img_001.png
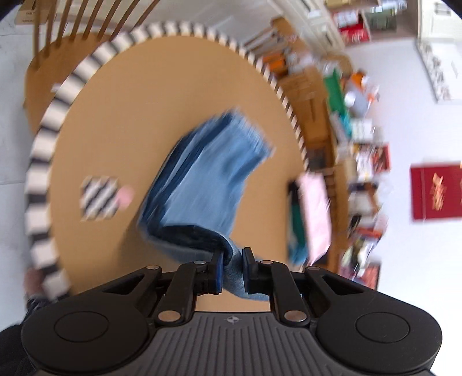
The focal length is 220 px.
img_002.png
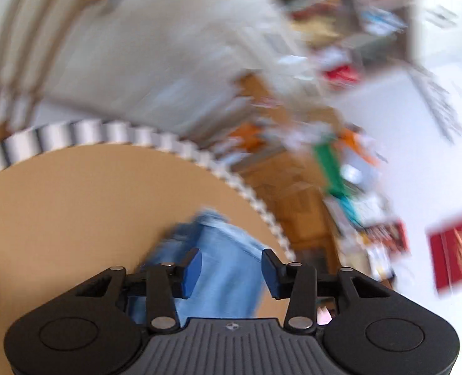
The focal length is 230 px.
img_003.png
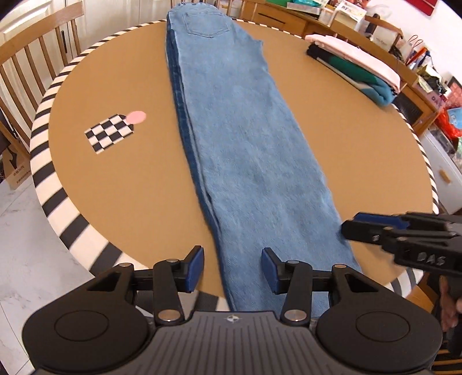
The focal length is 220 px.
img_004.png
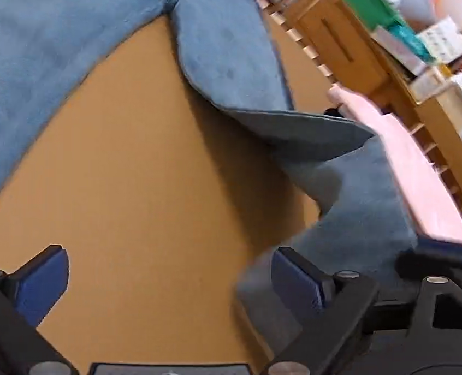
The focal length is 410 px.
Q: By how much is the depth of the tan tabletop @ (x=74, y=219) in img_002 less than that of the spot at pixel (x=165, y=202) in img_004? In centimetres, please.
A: 9.0 cm
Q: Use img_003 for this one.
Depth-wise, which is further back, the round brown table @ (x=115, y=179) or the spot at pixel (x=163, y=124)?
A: The spot at pixel (x=163, y=124)
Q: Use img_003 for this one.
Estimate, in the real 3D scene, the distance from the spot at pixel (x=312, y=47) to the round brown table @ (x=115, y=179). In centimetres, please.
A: 66.0 cm
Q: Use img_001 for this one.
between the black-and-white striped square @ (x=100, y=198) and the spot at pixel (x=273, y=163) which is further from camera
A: The spot at pixel (x=273, y=163)
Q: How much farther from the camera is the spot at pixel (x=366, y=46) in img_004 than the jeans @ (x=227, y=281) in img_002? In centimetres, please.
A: 77.6 cm
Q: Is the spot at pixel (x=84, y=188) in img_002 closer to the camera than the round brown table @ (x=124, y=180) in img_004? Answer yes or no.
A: Yes
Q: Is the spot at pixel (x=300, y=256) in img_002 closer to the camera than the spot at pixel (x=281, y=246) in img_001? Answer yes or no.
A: No
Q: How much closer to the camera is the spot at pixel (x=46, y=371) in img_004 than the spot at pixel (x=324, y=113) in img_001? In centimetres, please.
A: 103.8 cm
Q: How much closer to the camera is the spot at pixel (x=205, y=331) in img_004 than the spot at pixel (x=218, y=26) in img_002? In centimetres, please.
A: 35.1 cm
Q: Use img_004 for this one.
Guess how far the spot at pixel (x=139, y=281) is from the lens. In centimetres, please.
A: 25.5 cm
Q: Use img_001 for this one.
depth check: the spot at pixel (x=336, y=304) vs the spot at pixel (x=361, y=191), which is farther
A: The spot at pixel (x=361, y=191)
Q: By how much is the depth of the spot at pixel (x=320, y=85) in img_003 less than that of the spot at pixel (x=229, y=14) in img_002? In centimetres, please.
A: 16.3 cm
